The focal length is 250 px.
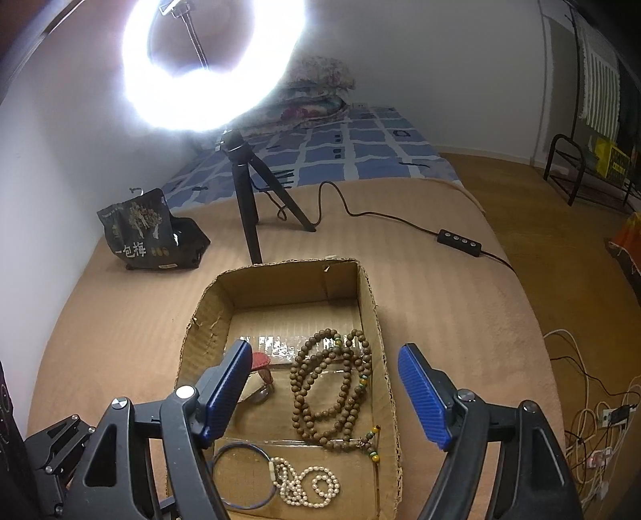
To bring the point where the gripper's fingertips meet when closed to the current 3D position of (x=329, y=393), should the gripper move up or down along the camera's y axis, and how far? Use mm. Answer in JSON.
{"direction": "down", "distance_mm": 71}

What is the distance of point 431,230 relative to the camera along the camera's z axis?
13.87 inches

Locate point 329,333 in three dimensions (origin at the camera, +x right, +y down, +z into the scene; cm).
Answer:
(0.7, 5.7, 24.6)

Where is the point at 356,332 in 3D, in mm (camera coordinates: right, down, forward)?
(32, 51, 228)

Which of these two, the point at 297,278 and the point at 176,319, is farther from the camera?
the point at 176,319

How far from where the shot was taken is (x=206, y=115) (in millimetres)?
221

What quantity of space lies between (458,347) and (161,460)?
35.2 centimetres

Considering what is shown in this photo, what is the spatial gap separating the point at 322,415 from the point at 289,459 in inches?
2.04

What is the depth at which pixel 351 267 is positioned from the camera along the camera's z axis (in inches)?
9.61

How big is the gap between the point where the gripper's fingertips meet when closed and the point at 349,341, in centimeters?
10.7

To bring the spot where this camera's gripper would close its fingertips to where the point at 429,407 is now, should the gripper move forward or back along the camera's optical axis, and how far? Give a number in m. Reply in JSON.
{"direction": "back", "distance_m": 0.059}

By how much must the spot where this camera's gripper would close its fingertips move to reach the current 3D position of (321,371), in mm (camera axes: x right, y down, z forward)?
(-2, 52, 94)

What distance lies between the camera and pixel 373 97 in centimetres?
112.1

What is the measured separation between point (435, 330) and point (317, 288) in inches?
5.44

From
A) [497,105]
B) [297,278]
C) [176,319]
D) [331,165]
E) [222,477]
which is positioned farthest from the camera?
[497,105]

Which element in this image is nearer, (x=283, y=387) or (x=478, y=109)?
(x=283, y=387)

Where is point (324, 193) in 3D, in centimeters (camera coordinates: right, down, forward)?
(0.3, -16.5, 46.4)

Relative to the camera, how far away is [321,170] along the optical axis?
57.0 centimetres

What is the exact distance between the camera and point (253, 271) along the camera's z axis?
0.834 ft

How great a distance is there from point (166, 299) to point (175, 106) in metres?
0.28

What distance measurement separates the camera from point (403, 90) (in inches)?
41.89

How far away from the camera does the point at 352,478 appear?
0.15m

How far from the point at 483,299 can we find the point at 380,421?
0.20 metres

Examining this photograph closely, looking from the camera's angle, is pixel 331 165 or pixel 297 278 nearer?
pixel 297 278

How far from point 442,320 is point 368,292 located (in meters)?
0.10

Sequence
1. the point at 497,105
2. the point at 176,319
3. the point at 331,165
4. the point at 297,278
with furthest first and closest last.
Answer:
1. the point at 497,105
2. the point at 331,165
3. the point at 176,319
4. the point at 297,278

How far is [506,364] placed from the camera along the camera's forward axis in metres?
0.20
